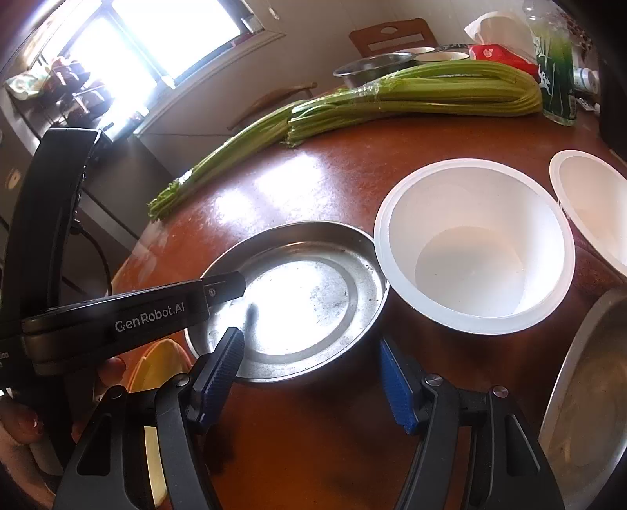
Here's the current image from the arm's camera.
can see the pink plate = N.
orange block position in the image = Not in this picture.
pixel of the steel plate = <298, 302>
